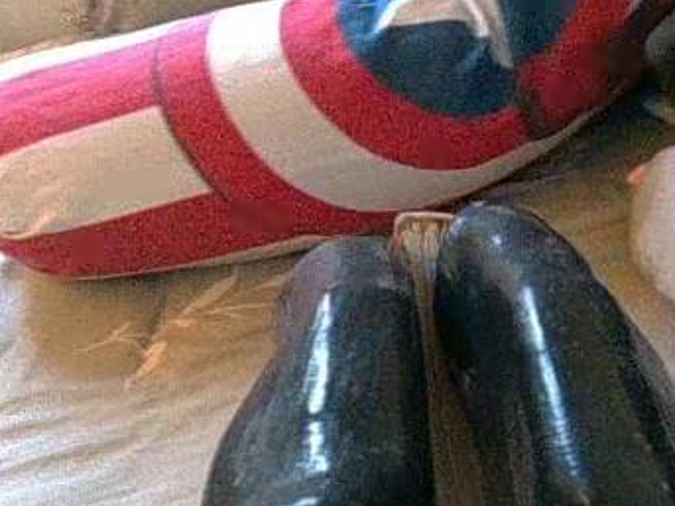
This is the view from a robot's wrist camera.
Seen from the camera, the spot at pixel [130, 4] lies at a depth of 1.157 m.
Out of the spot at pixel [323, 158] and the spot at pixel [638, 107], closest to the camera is the spot at pixel [323, 158].
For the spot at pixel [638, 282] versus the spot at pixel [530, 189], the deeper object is the spot at pixel [530, 189].
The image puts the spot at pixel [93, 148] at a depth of 0.634 m.
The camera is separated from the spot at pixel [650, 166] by 0.573 m.
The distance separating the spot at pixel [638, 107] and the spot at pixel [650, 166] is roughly 0.170 m.
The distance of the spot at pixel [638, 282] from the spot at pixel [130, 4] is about 0.868 m.
